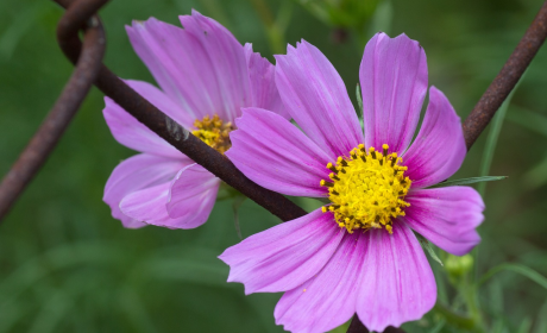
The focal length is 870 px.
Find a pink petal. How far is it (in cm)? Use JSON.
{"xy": [283, 253], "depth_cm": 17.7}
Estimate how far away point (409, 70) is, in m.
0.173
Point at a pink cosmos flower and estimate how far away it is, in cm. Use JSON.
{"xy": [192, 104], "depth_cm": 20.7}
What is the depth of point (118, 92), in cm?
14.6
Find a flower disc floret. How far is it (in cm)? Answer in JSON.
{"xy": [366, 189], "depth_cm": 20.1}
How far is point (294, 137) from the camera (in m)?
0.183
